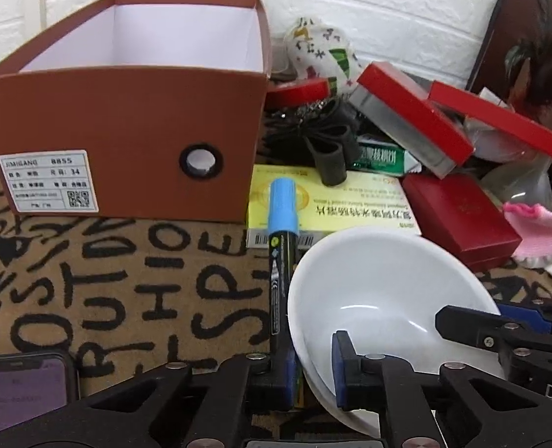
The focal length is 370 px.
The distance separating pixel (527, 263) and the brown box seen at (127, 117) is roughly 0.309 meters.
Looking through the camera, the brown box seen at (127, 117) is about 0.187 meters away.
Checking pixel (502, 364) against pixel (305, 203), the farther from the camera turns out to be pixel (305, 203).
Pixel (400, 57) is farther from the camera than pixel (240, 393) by 0.400 meters.
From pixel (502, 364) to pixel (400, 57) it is 0.476 meters.
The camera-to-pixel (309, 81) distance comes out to 0.373 meters.
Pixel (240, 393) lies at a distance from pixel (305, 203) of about 0.179 meters.
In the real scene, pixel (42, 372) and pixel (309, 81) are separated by 0.353 meters, point to point.
